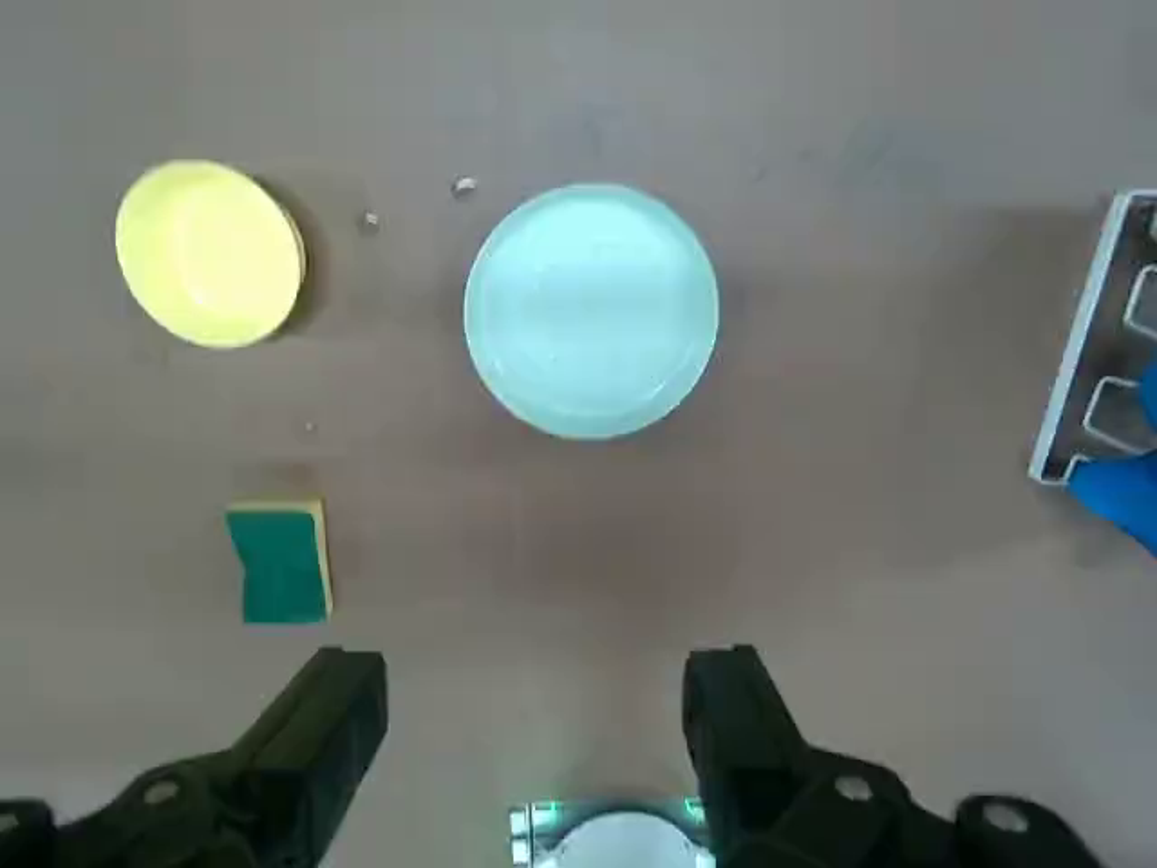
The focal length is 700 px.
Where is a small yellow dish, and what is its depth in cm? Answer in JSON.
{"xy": [208, 254], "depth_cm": 49.4}
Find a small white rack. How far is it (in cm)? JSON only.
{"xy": [1085, 362], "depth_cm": 53.6}
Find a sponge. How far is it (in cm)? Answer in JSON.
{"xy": [279, 561], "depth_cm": 56.1}
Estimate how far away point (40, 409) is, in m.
0.540
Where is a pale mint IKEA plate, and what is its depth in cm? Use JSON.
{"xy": [592, 310], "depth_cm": 51.8}
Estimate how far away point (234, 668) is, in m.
0.629
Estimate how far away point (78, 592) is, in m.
0.598
